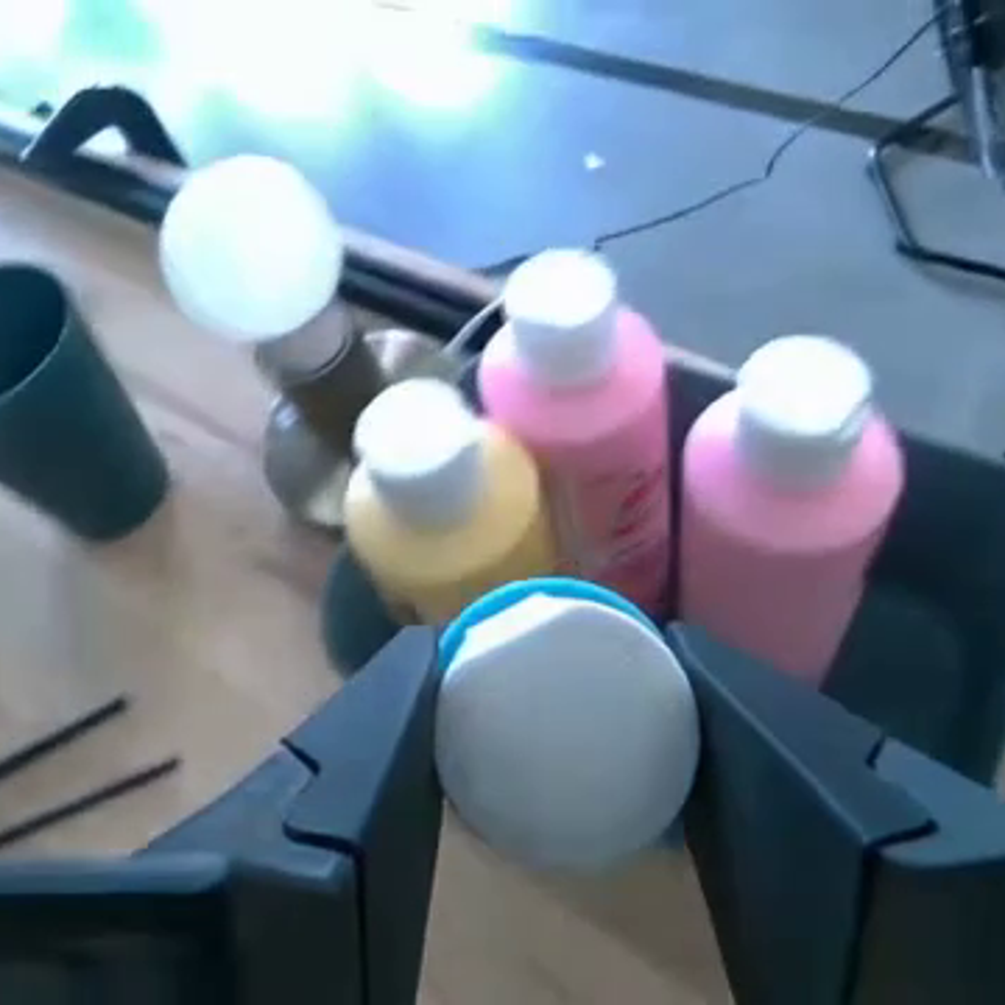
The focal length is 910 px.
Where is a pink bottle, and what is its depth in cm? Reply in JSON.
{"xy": [791, 450], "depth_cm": 19.2}
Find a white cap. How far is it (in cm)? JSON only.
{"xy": [562, 305], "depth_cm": 21.4}
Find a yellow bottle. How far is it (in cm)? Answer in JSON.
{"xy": [445, 517], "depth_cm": 21.3}
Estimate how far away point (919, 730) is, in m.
0.30
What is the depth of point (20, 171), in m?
0.58
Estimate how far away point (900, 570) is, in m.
0.32
